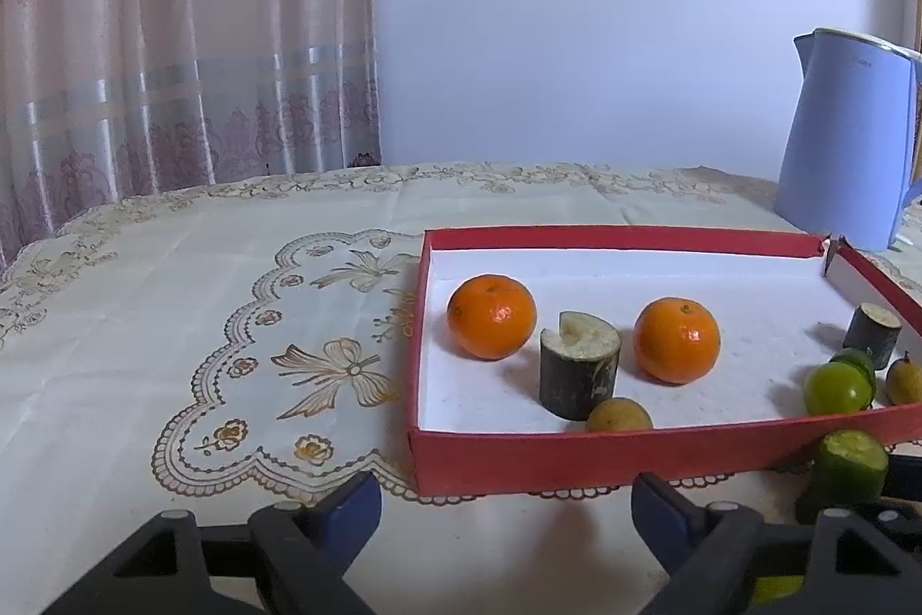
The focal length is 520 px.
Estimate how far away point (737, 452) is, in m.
0.187
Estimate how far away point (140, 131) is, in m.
0.682
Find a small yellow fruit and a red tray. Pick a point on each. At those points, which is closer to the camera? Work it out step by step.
Small yellow fruit: pixel (617, 413), depth ~ 19.4 cm
Red tray: pixel (737, 398), depth ~ 24.0 cm
Compare the depths: 19.4 < 24.0
Answer: small yellow fruit
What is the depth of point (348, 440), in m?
0.211
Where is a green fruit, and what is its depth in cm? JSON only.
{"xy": [837, 388], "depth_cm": 20.5}
